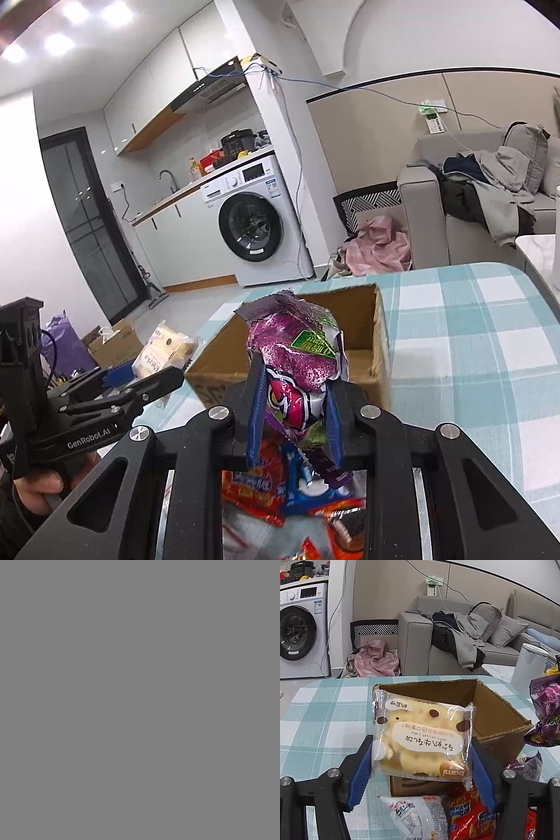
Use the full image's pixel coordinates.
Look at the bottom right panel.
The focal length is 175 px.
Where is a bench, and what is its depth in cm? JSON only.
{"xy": [313, 720], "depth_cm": 32.7}
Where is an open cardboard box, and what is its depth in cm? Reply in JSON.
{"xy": [497, 714], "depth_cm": 27.4}
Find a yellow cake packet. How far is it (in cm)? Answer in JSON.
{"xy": [423, 738], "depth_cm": 11.4}
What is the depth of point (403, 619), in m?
1.382
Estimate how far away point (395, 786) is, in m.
0.178
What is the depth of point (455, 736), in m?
0.119
